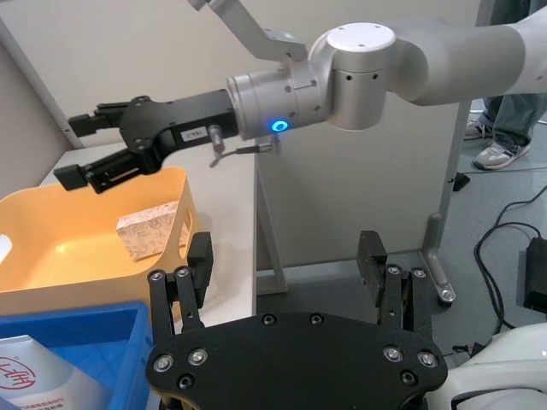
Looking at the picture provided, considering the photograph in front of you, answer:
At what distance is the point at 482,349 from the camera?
2.287 ft

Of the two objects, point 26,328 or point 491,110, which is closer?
point 26,328

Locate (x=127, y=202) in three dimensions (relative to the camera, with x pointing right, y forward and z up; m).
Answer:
(-0.203, 0.470, 0.004)

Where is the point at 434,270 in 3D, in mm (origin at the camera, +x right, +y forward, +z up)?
(506, 1046, -202)

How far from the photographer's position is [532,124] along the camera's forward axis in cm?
135.3

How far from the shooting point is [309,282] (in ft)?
4.005

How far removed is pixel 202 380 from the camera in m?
0.101

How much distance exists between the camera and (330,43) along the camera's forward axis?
10.70 inches

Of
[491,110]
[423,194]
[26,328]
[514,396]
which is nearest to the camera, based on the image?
[26,328]

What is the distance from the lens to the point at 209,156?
0.687m

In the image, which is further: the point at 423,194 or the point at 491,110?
the point at 491,110

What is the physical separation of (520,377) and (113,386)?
613 millimetres

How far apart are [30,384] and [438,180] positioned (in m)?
0.949

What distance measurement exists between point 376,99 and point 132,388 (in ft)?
1.096

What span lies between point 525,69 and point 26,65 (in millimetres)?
831

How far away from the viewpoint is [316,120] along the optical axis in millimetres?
296

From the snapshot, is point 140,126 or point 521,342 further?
point 521,342

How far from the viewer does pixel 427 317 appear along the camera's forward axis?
132 millimetres

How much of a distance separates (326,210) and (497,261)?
2.064 feet

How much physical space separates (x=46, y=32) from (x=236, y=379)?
780mm

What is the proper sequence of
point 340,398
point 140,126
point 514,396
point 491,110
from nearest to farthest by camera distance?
point 340,398 < point 140,126 < point 514,396 < point 491,110

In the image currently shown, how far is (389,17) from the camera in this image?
645 millimetres

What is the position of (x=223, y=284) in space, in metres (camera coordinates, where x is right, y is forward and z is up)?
(-0.065, 0.441, -0.102)
